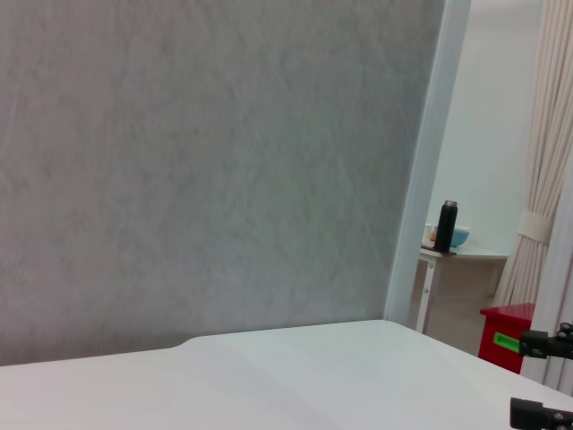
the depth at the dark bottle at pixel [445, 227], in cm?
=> 210.7
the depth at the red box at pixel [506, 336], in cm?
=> 181.1
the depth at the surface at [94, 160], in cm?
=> 56.6
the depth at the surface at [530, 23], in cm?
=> 238.0
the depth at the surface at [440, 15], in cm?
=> 88.9
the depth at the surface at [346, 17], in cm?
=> 77.0
